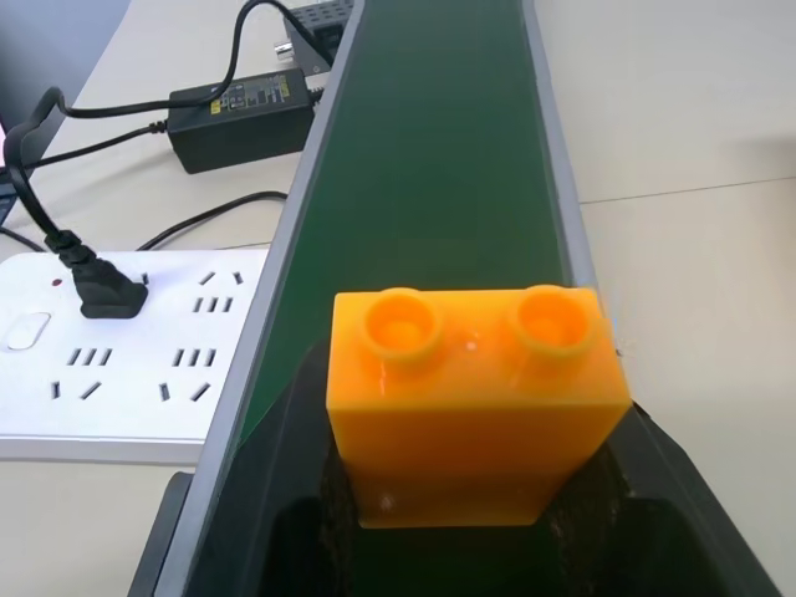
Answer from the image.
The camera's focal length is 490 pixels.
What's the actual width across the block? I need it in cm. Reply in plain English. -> Around 3.7 centimetres across.
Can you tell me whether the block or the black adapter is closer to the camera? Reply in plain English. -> The closer one is the block.
